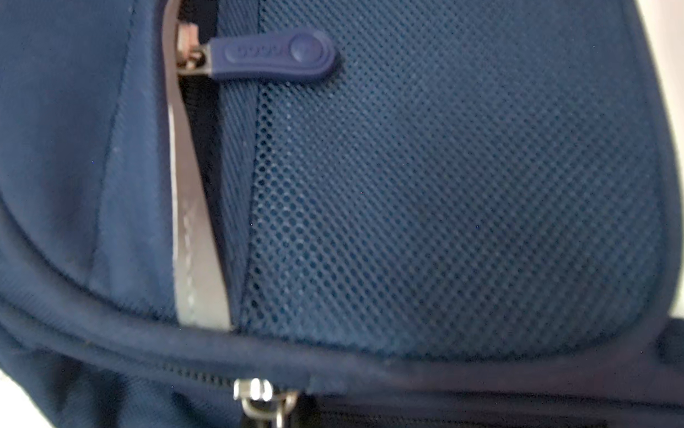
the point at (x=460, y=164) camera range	0.09 meters.
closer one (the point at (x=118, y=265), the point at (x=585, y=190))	The point at (x=118, y=265).
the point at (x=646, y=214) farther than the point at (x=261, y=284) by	0.02 meters.
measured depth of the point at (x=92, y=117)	0.07 meters.
